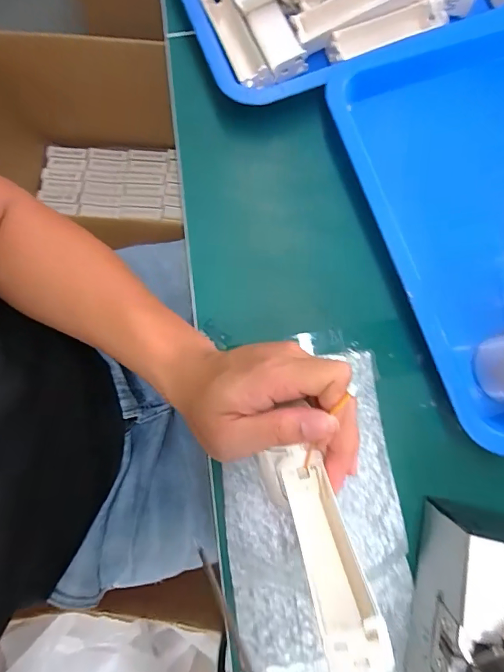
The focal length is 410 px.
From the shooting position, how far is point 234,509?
320mm

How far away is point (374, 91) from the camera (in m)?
0.339

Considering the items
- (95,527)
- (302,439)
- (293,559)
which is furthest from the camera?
(95,527)

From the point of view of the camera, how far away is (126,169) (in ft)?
3.377

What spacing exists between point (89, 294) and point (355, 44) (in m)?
0.319

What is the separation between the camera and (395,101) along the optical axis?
349 mm

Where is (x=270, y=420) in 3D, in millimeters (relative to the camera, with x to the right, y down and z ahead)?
(11, 47, 248)

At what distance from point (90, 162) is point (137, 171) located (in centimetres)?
12.6

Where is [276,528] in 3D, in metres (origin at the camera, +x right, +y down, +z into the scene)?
(0.018, 0.133, 0.317)

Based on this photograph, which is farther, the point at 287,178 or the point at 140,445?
the point at 140,445

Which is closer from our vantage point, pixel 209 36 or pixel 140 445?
pixel 209 36

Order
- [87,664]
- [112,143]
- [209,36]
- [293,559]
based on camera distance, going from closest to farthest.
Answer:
[293,559] → [209,36] → [87,664] → [112,143]

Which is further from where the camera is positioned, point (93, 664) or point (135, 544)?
point (93, 664)

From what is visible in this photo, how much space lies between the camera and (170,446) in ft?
1.554

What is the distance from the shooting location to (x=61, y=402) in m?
0.446

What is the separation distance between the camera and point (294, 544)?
0.313 meters

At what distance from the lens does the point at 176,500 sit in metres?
0.479

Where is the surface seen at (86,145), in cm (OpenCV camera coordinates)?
(-42.8, -49.8, 103.5)

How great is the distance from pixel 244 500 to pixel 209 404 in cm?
10.3

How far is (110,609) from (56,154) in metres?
0.980

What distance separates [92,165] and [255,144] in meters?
0.848

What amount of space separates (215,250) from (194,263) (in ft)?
0.076

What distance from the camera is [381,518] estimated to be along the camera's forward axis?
1.026 feet
